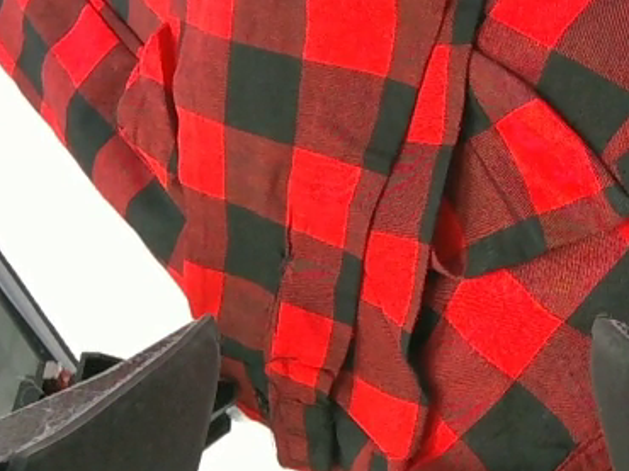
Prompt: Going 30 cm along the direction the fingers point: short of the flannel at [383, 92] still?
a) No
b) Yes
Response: a

